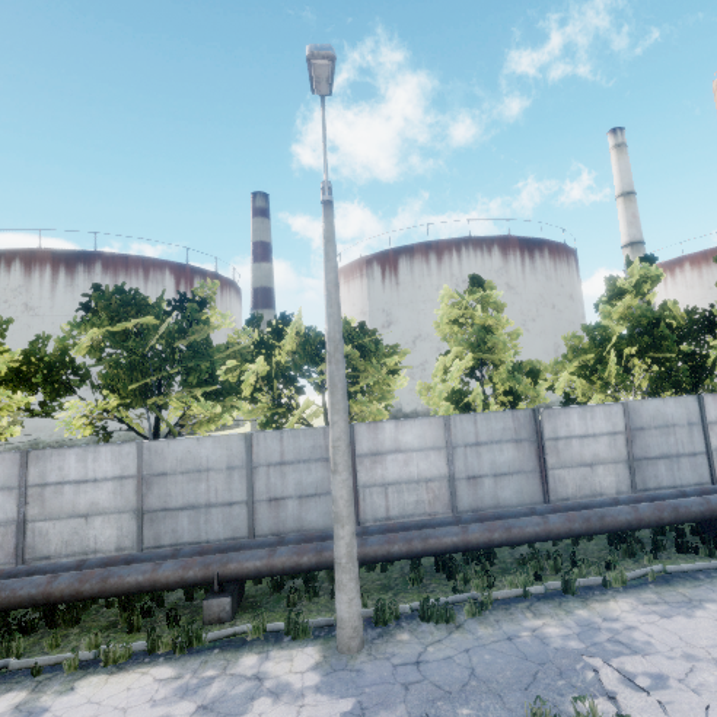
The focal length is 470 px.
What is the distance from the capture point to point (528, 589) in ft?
33.2

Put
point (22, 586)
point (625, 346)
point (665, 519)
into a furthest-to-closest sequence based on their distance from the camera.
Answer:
point (625, 346), point (665, 519), point (22, 586)

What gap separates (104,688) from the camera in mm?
8671

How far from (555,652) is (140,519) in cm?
1076

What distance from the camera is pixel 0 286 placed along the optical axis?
247 ft

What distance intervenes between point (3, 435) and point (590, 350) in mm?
23407

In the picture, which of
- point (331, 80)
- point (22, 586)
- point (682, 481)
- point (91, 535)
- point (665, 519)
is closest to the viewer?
point (331, 80)

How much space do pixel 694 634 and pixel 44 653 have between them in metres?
12.2

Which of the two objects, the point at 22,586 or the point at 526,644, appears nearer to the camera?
the point at 526,644

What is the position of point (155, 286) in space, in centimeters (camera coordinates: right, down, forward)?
(-3439, -1261, 8285)

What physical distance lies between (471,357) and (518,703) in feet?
36.8

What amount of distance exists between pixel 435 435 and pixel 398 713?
7.84 m

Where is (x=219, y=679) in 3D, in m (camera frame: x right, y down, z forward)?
(-2.27, 5.35, 8.48)

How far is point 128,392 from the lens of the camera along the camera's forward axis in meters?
14.8

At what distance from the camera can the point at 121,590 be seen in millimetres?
10561

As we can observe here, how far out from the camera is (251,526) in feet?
44.7

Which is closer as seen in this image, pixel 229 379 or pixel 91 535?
pixel 91 535

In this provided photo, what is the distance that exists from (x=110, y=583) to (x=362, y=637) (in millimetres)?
5465

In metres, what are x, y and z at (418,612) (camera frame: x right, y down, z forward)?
(1.25, 5.02, 9.58)

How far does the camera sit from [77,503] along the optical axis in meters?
13.6

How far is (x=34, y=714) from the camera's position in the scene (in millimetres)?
8180

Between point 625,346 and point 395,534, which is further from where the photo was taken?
point 625,346

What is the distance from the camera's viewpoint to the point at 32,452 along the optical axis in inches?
536
